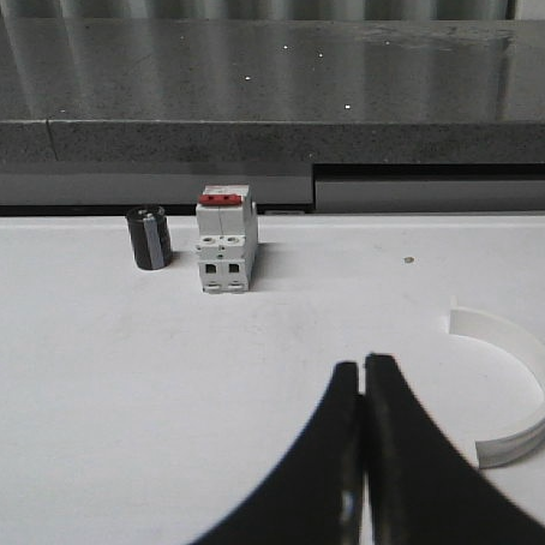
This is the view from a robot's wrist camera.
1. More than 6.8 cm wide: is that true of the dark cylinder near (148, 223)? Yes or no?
no
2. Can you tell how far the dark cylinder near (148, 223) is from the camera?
476 mm
